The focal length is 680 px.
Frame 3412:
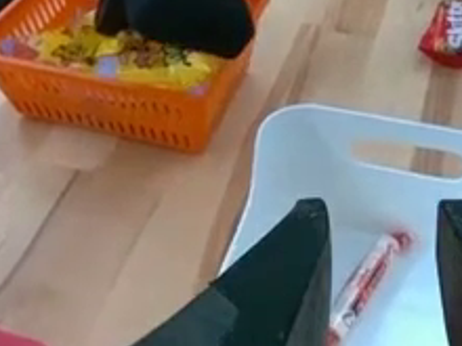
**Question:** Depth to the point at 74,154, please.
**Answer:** 42.2 cm.

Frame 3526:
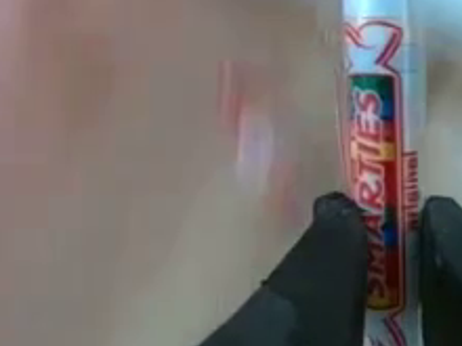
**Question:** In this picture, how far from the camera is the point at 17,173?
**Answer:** 19.7 cm.

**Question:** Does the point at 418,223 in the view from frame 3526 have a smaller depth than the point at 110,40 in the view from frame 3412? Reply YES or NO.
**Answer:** YES.

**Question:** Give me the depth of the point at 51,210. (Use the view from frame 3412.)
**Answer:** 39.5 cm.

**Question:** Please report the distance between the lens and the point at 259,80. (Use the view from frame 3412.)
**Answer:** 45.7 cm.

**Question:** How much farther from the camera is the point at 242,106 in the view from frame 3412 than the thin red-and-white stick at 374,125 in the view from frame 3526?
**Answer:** 34.1 cm.

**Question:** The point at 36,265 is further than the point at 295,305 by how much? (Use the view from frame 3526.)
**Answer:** 12.6 cm.

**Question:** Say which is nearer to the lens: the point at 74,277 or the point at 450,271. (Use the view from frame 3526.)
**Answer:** The point at 450,271.

